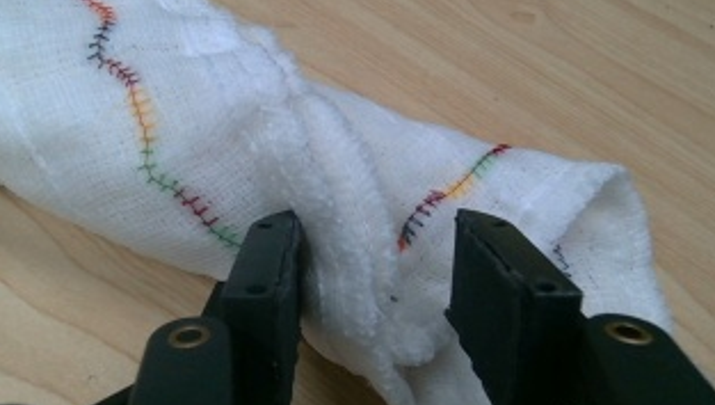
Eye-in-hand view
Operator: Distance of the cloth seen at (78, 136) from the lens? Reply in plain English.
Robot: The cloth seen at (78, 136) lies at roughly 98 mm from the camera.
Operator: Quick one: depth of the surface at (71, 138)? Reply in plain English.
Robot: The surface at (71, 138) sits 98 mm from the camera.
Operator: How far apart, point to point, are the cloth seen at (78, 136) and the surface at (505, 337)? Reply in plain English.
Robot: Going straight from the cloth seen at (78, 136) to the surface at (505, 337) covers 88 mm.
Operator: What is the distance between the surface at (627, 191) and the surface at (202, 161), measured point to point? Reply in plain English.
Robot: The vector from the surface at (627, 191) to the surface at (202, 161) has a length of 98 mm.
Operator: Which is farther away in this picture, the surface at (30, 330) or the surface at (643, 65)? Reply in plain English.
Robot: Checking the surface at (30, 330) against the surface at (643, 65), the farther from the camera turns out to be the surface at (643, 65).
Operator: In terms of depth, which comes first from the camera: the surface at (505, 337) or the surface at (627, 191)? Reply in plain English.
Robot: Of the two, the surface at (505, 337) and the surface at (627, 191), the one nearest the camera is the surface at (505, 337).
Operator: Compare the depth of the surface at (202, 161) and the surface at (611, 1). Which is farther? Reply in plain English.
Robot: Of the surface at (202, 161) and the surface at (611, 1), the one sitting further away is the surface at (611, 1).
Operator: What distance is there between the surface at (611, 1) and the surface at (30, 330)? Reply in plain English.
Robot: Measured in 3D, the distance from the surface at (611, 1) to the surface at (30, 330) is 223 mm.
